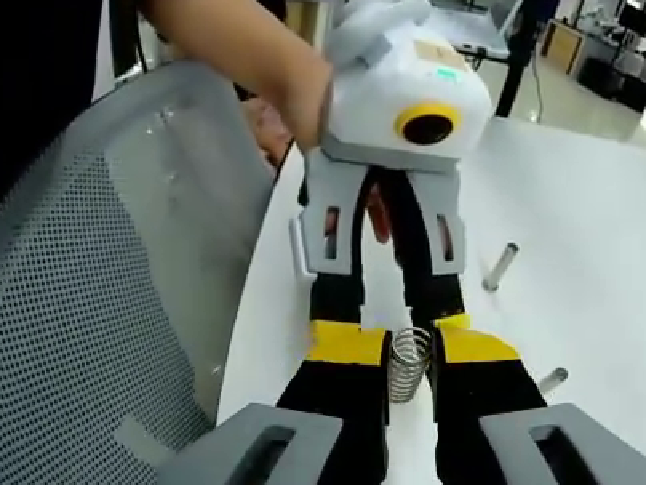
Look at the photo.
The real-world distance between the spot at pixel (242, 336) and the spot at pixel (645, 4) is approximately 271 inches.
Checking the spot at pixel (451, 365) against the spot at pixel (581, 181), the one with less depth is the spot at pixel (451, 365).
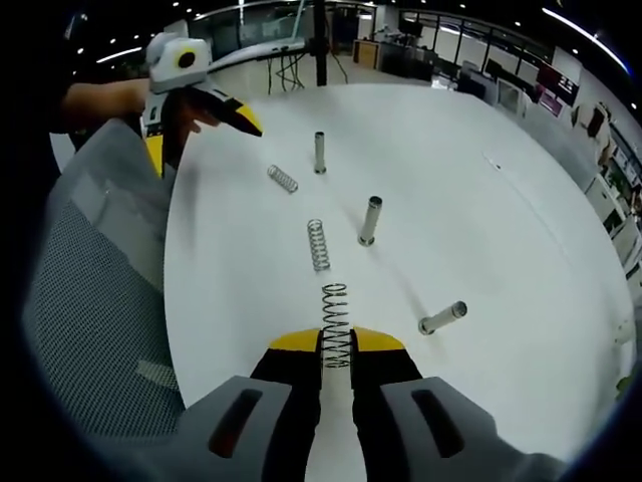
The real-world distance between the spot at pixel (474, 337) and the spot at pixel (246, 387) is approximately 8 inches.
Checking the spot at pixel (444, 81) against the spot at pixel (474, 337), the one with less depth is the spot at pixel (474, 337).
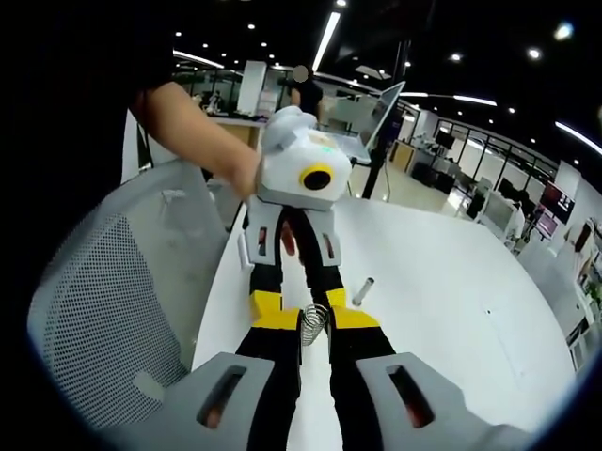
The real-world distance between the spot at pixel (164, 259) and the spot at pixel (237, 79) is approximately 233 inches.
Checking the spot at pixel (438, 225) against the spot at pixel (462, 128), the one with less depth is the spot at pixel (438, 225).
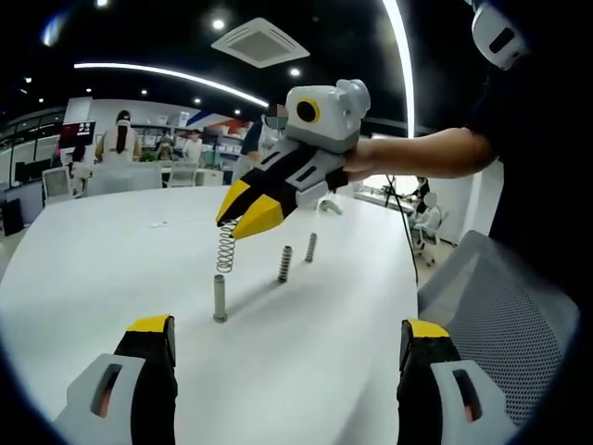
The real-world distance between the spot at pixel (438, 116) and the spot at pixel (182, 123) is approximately 235 inches.
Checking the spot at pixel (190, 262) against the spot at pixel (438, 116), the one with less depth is the spot at pixel (190, 262).
